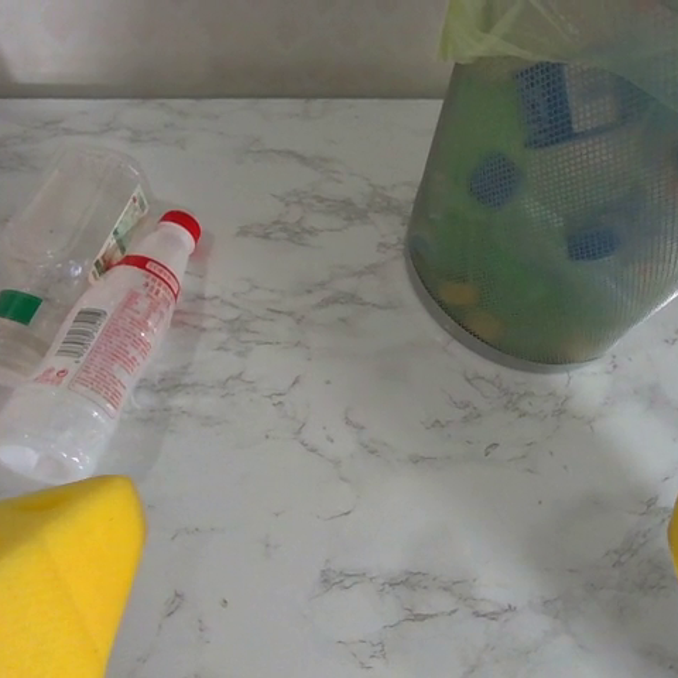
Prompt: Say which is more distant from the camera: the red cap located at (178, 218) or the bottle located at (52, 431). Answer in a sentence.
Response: Looking at the red cap located at (178, 218) and the bottle located at (52, 431), the one further back is the red cap.

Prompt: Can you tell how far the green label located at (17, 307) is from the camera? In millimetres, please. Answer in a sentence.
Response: The camera sees the green label located at (17, 307) at a depth of 321 millimetres.

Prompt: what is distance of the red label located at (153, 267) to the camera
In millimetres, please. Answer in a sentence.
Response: The red label located at (153, 267) sits 358 millimetres from the camera.

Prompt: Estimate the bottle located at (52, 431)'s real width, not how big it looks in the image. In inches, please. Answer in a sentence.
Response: The span of the bottle located at (52, 431) from edge to edge is 2.1 inches.

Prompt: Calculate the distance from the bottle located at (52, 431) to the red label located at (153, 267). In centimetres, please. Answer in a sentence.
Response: The actual distance between the bottle located at (52, 431) and the red label located at (153, 267) is close to 12.3 centimetres.

